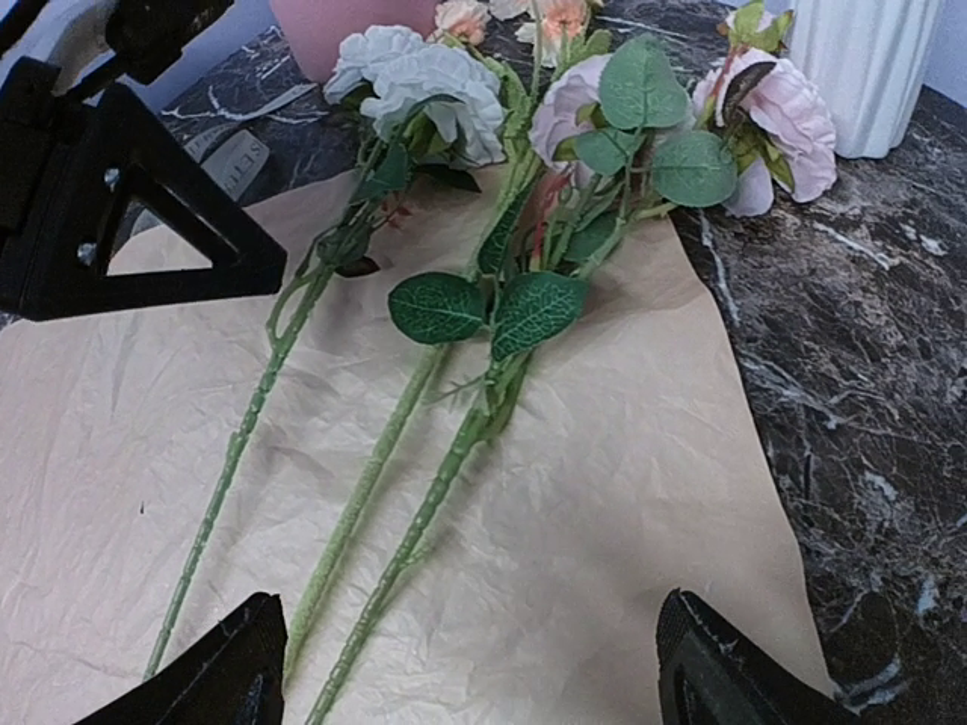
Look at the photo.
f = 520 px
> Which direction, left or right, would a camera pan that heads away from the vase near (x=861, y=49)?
Left
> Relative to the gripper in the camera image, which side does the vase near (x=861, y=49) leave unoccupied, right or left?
Left
